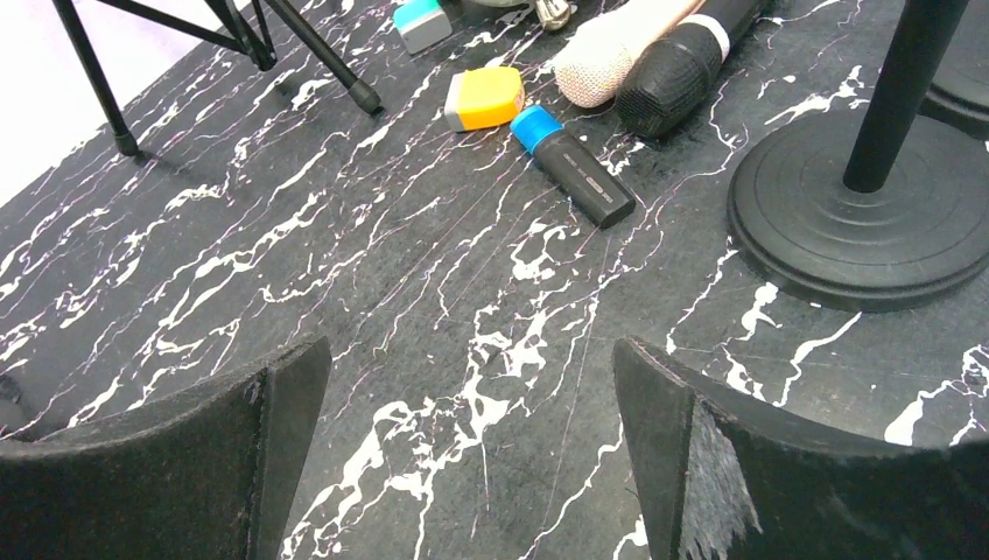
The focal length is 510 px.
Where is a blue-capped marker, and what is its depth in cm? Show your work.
Position in the image: (598, 195)
Endpoints: (557, 181), (587, 150)
Size in pixels = √((587 - 557)² + (181 - 150)²) = 43 px
Physical size ≈ 2.6 cm
Distance = focal length · physical size / size in pixels = 510 · 2.6 / 43 = 30.8 cm
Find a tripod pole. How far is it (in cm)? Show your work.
Position in the image: (928, 29)
Endpoints: (879, 81), (921, 100)
Size in pixels = √((921 - 879)² + (100 - 81)²) = 46 px
Physical size ≈ 1.6 cm
Distance = focal length · physical size / size in pixels = 510 · 1.6 / 46 = 17.7 cm
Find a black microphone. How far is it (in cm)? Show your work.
Position in the image: (667, 84)
Endpoints: (661, 38), (715, 77)
Size in pixels = √((715 - 661)² + (77 - 38)²) = 67 px
Physical size ≈ 3.8 cm
Distance = focal length · physical size / size in pixels = 510 · 3.8 / 67 = 28.9 cm
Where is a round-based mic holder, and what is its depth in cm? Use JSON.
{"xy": [956, 104], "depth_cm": 24.7}
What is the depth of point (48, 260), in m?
0.46
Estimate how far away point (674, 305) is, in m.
0.25
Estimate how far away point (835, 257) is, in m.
0.22
